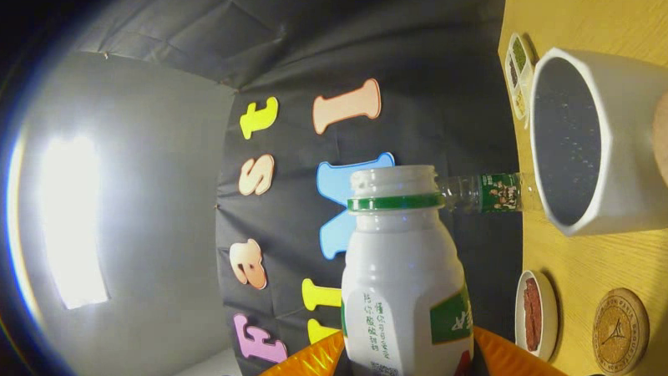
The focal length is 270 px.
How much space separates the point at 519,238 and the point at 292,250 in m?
0.738

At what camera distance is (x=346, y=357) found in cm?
10.0

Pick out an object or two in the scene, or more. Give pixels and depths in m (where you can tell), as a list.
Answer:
- smooth white cup (626, 150)
- glossy white plastic bottle (407, 311): 0.080 m

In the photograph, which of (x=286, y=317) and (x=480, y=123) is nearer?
(x=480, y=123)

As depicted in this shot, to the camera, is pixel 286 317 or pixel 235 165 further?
pixel 235 165

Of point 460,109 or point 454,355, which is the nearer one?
point 454,355

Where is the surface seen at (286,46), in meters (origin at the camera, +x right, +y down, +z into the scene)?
(-0.239, -0.654, 0.971)

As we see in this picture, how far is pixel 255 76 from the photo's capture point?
3.704 feet

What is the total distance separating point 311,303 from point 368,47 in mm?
1029

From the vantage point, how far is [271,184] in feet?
3.443

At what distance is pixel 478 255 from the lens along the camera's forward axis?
0.622 m

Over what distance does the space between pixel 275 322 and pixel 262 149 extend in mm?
785

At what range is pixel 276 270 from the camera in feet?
3.215

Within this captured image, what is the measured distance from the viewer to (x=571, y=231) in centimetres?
6.5

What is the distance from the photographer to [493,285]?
586 mm

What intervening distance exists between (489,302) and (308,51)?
116.4 cm

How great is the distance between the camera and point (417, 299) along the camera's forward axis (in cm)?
8.1

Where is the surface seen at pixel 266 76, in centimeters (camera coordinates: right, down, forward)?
(-33.0, -55.8, 110.2)
